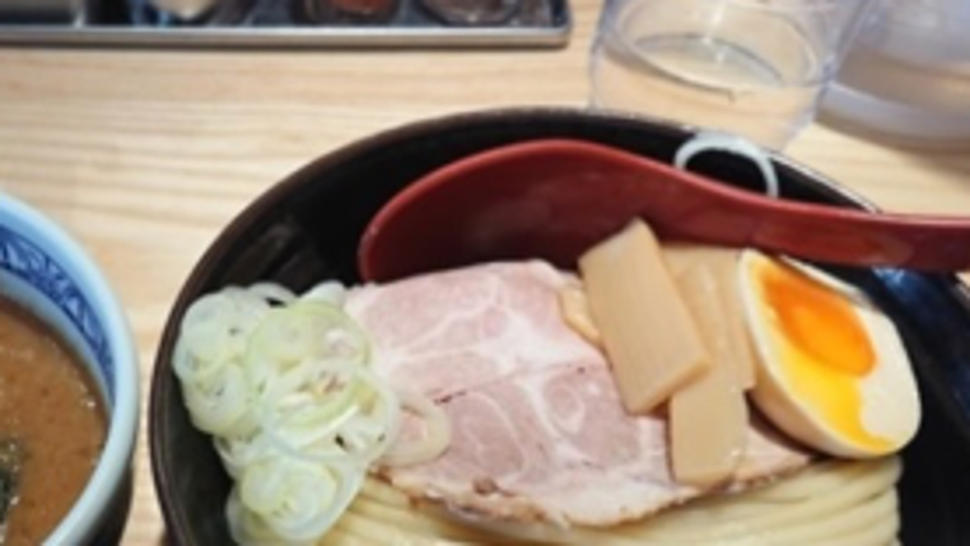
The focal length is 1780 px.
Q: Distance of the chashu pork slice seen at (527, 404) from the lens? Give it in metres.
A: 0.40 m
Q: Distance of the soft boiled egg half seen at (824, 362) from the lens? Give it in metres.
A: 0.39 m
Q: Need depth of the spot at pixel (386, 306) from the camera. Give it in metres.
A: 0.42 m
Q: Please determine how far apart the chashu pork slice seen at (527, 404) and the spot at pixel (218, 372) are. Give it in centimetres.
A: 7 cm
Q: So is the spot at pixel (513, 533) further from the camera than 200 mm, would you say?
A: yes
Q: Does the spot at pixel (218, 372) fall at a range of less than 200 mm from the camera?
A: no
